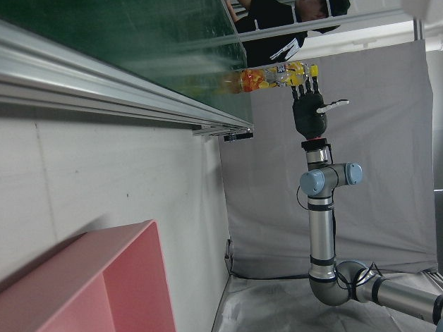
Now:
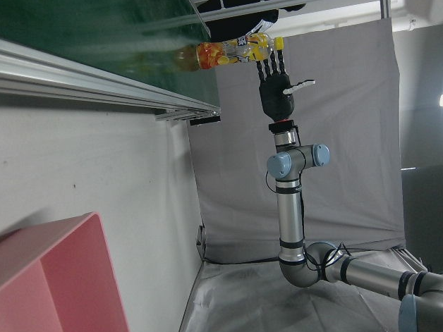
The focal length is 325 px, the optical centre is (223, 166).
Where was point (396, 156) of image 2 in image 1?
[429, 176]
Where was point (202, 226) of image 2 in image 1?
[229, 240]
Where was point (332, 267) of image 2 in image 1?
[363, 287]
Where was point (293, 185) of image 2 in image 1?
[326, 202]
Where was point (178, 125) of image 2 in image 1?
[211, 140]
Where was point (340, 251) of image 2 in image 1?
[371, 272]
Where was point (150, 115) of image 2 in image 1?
[188, 131]
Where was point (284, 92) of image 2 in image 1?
[318, 111]
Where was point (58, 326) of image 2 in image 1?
[111, 325]
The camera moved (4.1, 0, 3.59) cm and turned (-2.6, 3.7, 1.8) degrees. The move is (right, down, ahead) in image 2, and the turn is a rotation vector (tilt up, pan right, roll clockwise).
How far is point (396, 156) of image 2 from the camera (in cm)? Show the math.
Match in image 1: (429, 176)
Lens distortion: small
Corrected for the turn = (429, 176) rotated by (2.6, -3.7, -1.8) degrees = (401, 155)
Disparity in x = 401 - 396 = 5 px, too small to triangulate
Estimated depth: about 143.3 cm
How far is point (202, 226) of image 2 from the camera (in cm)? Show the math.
Match in image 1: (229, 240)
Lens distortion: small
Corrected for the turn = (229, 240) rotated by (2.6, -3.7, -1.8) degrees = (210, 225)
Disparity in x = 210 - 202 = 8 px, too small to triangulate
Estimated depth: about 153.5 cm
